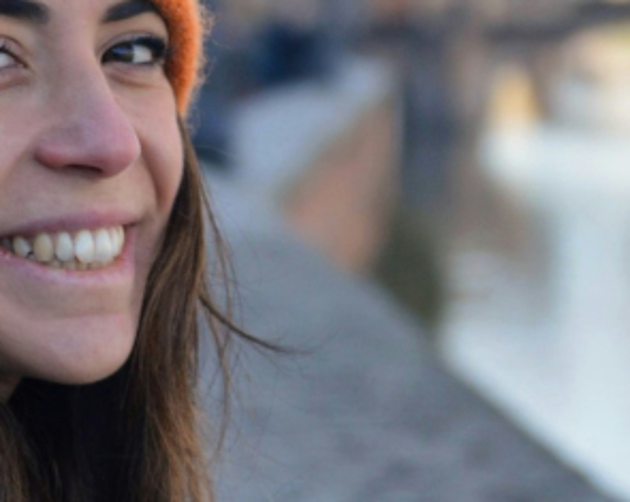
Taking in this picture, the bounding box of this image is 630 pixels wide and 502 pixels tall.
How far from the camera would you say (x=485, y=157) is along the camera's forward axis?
3142cm

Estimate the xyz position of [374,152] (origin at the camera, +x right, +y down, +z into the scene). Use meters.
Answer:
(0.62, -1.02, 20.81)

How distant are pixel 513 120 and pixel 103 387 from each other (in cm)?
4007

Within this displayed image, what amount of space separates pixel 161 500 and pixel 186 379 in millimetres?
96

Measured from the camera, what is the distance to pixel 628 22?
42.7 meters

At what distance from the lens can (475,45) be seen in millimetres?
41508

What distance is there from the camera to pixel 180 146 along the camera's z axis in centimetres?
146

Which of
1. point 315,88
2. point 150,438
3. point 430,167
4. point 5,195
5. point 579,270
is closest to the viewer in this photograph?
point 5,195

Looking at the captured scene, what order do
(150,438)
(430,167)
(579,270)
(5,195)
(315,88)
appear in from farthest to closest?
(430,167)
(315,88)
(579,270)
(150,438)
(5,195)

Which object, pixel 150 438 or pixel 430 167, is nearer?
pixel 150 438

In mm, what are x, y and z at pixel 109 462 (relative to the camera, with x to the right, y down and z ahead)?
(-157, 162, 1559)

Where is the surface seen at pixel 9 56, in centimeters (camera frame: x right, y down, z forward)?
(-20, -13, 131)

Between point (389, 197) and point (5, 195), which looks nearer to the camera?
point (5, 195)

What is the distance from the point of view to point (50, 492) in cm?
147

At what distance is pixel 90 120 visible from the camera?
130cm

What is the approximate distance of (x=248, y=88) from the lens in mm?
20440

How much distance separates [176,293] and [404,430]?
3264 mm

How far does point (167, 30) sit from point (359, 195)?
16.6 m

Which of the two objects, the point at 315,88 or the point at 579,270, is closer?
the point at 579,270

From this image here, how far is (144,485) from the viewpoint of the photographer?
1.54m

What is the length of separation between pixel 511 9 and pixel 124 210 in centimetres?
4383

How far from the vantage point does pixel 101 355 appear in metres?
1.35

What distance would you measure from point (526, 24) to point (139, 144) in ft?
135
